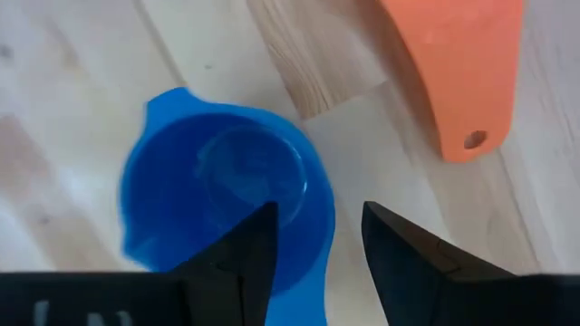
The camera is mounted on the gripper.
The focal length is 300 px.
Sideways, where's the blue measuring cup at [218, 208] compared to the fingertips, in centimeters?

left by 5.0

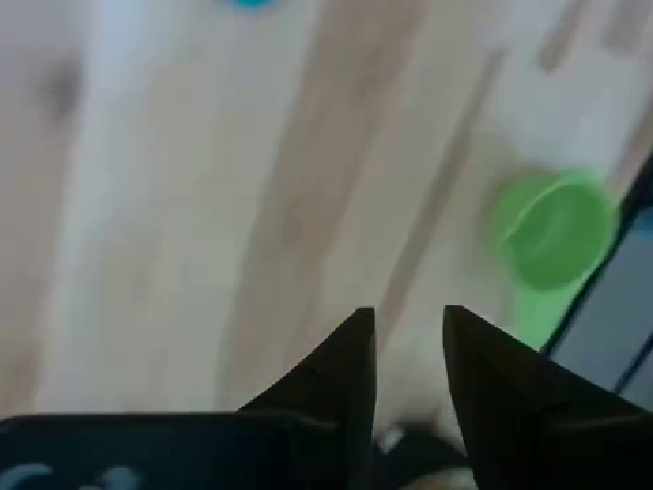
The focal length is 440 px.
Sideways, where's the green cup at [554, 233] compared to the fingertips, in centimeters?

right by 11.1

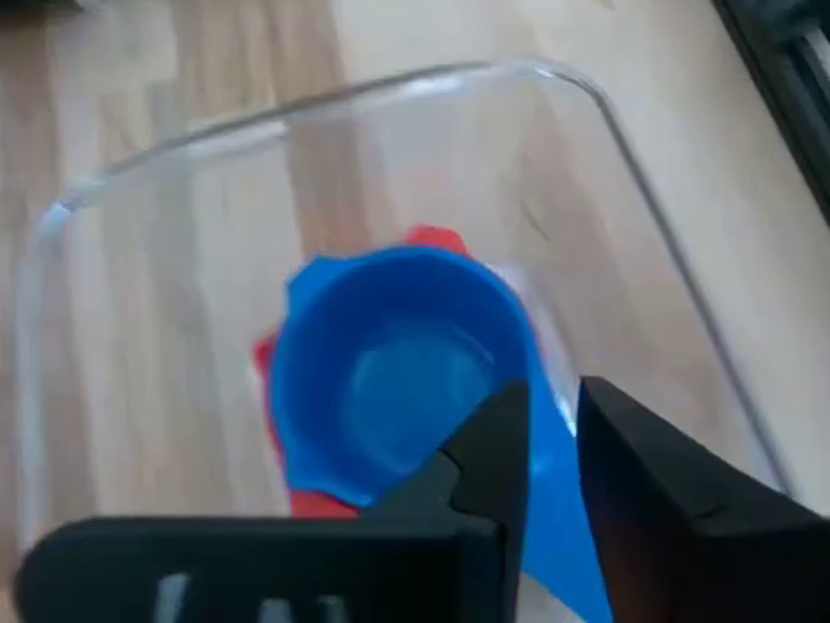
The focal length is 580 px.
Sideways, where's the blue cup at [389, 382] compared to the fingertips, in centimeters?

left by 4.9

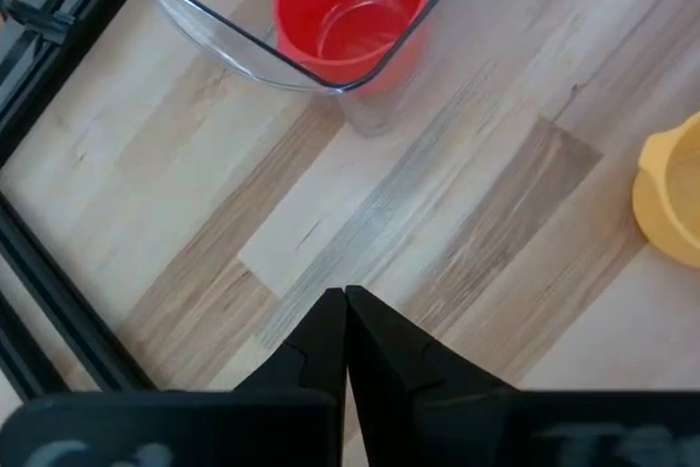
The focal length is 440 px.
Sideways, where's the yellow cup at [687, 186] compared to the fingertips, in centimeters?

right by 18.8

